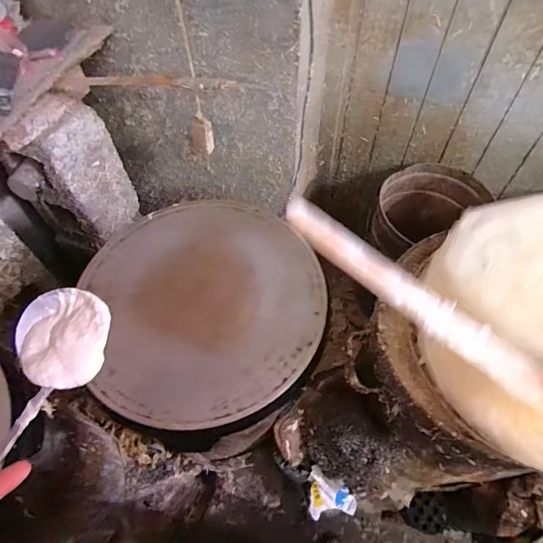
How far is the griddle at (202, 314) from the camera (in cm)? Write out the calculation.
Endpoints: (77, 286), (326, 286)
Physical size: about 38.2 cm
Apparent size = 326 - 77 = 249 px
Focal length: about 390 px
Distance = focal length * physical size / apparent size = 390 * 38.2 / 249 = 59.8 cm
